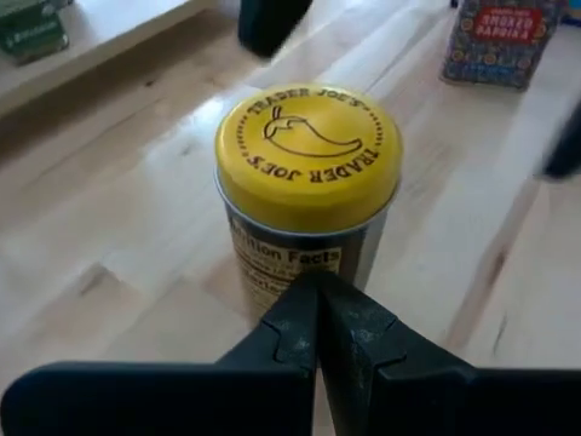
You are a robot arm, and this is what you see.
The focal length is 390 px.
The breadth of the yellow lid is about 45 millimeters.
